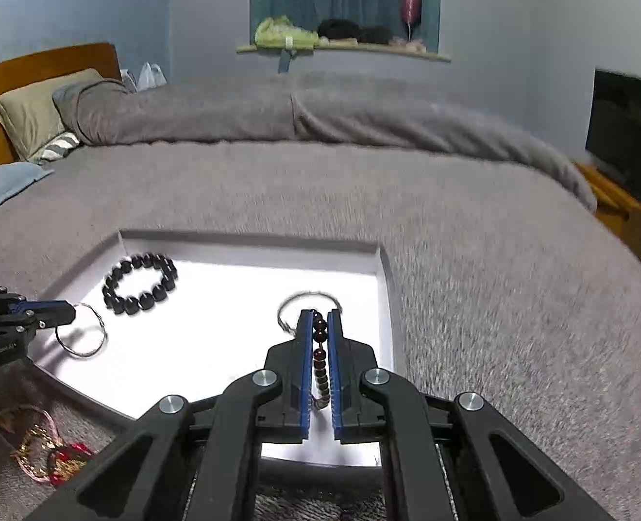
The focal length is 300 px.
(1) Quick one: depth of the spot at (x=272, y=21)?
Solution: approximately 1.80 m
(2) Next, the distance between the spot at (x=131, y=26) and the spot at (x=452, y=268).
Solution: approximately 2.46 m
(3) What's the range from the camera to the spot at (x=169, y=357)?
Solution: approximately 0.19 m
(4) which one closer to camera, the spot at (x=405, y=22) or the spot at (x=452, y=268)?
Solution: the spot at (x=452, y=268)
